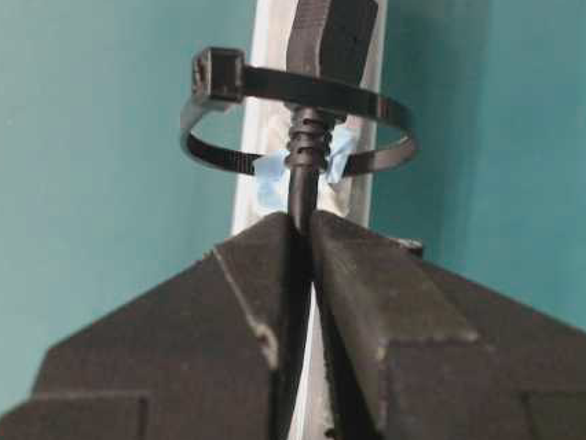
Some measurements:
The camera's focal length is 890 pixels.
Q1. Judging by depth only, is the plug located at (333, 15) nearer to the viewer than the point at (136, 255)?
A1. yep

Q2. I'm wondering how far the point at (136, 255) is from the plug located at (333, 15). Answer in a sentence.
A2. The 3D distance between the plug located at (333, 15) and the point at (136, 255) comes to 84 mm.

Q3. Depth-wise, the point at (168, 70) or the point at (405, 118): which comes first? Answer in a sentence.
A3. Weighing the point at (168, 70) against the point at (405, 118) for camera distance, the nearer is the point at (405, 118).

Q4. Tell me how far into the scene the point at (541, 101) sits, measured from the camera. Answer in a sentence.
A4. In camera coordinates, the point at (541, 101) has a depth of 227 mm.

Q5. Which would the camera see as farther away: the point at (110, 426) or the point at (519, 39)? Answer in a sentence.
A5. Between the point at (110, 426) and the point at (519, 39), the greater distance from the camera belongs to the point at (519, 39).

